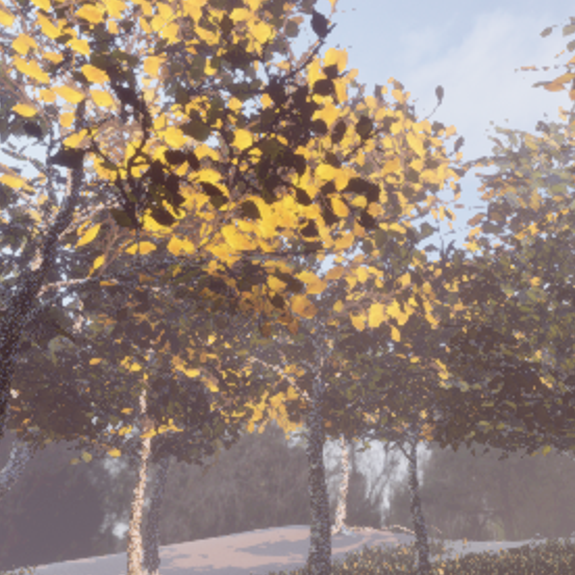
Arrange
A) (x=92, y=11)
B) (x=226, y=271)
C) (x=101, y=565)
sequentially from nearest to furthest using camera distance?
(x=92, y=11) → (x=226, y=271) → (x=101, y=565)

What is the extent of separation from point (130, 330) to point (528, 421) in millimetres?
22634

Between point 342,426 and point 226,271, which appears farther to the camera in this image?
point 342,426

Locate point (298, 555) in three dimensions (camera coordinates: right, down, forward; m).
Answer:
(1.96, 28.62, 79.94)

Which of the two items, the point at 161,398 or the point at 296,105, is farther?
the point at 161,398

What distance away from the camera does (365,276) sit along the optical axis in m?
40.3

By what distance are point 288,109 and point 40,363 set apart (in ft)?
92.4

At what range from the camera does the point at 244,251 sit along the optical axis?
26.6 metres

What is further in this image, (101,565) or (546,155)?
(101,565)

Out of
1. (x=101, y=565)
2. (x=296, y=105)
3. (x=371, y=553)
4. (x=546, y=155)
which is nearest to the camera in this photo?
(x=296, y=105)

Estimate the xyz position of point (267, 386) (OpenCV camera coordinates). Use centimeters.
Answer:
(-99, 600, 4557)

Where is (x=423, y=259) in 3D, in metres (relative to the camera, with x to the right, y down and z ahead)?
(8.85, -2.00, 42.22)

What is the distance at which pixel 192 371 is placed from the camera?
43.1m

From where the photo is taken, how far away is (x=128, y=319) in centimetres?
4328

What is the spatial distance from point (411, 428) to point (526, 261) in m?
17.6

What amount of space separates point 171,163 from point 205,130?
211 cm

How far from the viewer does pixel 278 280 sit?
2882 cm

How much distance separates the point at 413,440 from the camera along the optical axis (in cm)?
5015

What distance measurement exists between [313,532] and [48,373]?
1877 cm

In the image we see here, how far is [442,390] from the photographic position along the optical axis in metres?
39.6

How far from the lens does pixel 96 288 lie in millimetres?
35328

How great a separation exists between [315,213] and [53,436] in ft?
91.1

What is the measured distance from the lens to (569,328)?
41.6 m
